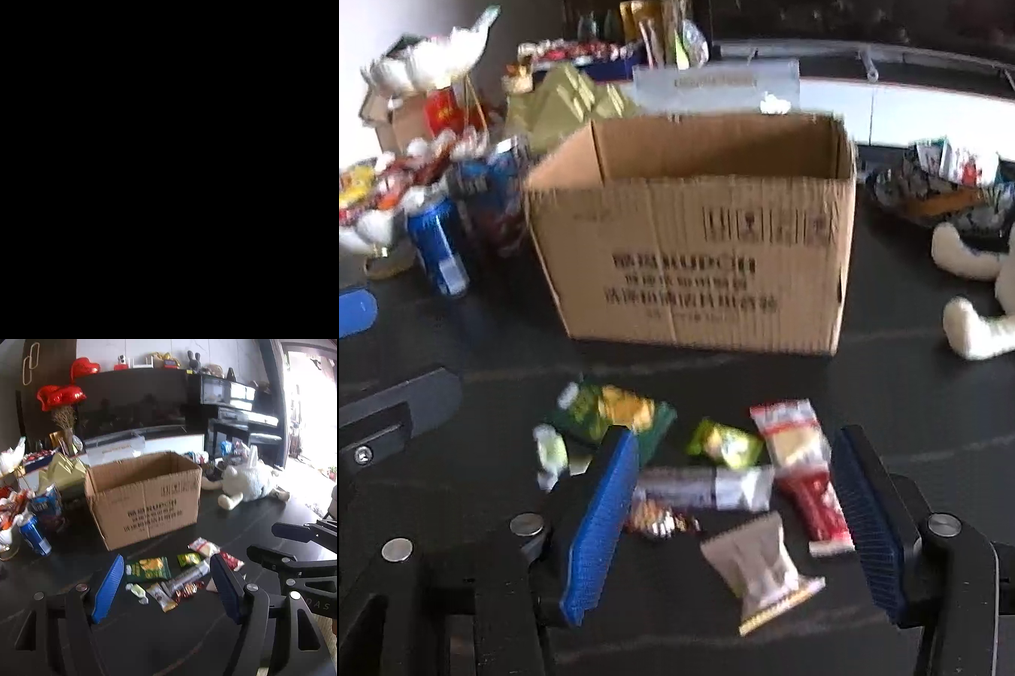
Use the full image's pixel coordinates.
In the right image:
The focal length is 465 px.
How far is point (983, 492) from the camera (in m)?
0.262
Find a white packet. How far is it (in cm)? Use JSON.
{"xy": [791, 430], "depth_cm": 30.5}
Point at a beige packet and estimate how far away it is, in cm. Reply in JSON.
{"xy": [762, 569], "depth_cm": 21.7}
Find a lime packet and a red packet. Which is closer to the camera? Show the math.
Lime packet: at (725, 443), depth ≈ 29.8 cm
Red packet: at (819, 506), depth ≈ 25.1 cm
Comparison: 25.1 < 29.8
Closer to the camera: red packet
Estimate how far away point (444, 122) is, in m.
2.063
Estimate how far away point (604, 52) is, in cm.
139.1
